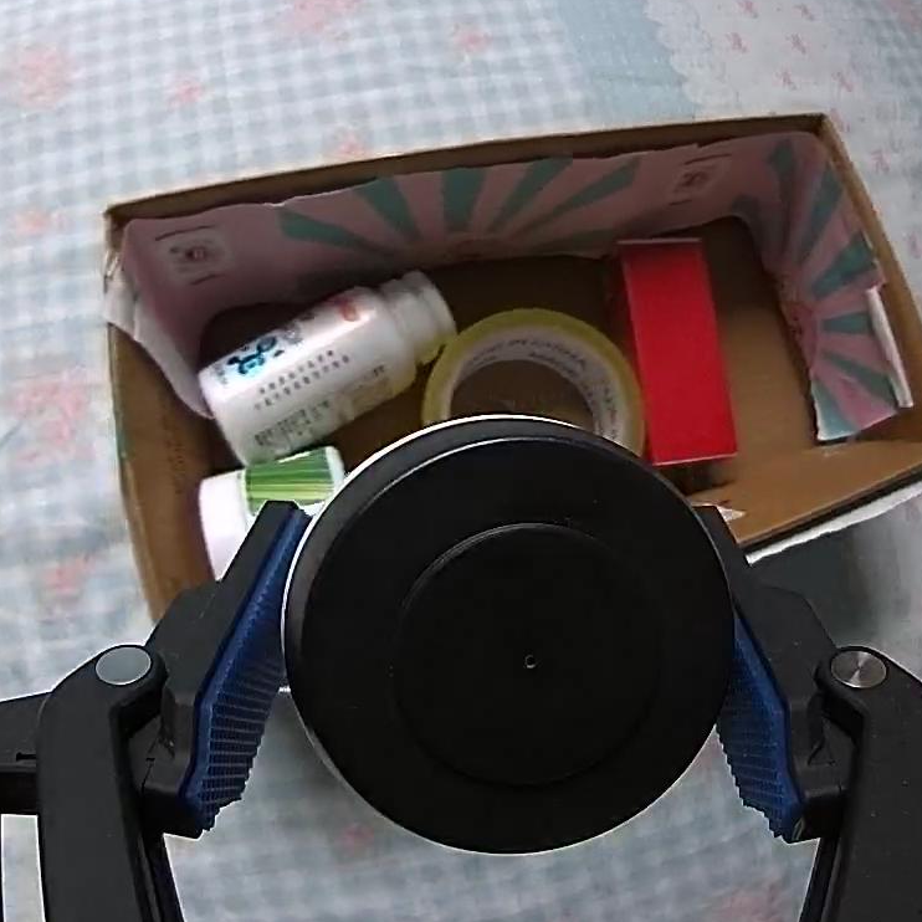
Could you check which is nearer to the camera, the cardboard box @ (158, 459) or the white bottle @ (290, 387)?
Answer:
cardboard box
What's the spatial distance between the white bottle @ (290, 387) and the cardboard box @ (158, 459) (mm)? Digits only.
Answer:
63
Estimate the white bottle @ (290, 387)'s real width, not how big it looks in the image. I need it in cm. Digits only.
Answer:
4.8
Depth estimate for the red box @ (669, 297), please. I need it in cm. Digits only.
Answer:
35.2
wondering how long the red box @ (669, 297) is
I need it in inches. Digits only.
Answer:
4.2
